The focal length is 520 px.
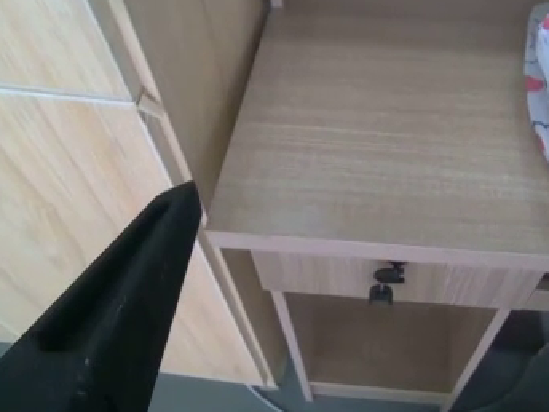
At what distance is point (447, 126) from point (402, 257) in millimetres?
154

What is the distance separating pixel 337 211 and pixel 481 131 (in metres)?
0.175

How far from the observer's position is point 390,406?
1.046m

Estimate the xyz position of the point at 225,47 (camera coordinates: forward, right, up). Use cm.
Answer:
(56.3, -4.8, 16.1)

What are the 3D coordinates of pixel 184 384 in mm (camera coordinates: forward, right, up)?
(1135, -184, -372)

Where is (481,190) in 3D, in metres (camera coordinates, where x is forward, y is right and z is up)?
(0.475, 0.191, 0.013)

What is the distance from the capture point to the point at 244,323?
79.4 centimetres

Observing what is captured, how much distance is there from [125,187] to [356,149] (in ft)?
0.732

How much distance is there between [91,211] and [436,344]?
695 mm

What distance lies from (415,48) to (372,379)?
0.624 m

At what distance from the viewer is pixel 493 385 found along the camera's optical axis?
1.035 metres

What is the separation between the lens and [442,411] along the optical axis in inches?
39.60

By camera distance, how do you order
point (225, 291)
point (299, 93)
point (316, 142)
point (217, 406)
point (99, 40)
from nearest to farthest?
point (99, 40)
point (316, 142)
point (299, 93)
point (225, 291)
point (217, 406)

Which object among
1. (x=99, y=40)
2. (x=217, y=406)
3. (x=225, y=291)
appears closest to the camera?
(x=99, y=40)

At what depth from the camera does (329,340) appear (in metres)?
1.018

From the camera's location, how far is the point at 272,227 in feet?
1.562

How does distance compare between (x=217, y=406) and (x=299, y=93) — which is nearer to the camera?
(x=299, y=93)

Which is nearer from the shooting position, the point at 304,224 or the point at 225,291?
the point at 304,224

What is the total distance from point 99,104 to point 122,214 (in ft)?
0.537

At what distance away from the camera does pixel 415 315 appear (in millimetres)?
1032

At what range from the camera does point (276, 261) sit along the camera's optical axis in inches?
21.07

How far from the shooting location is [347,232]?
464 millimetres

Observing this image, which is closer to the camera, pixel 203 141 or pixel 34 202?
pixel 203 141
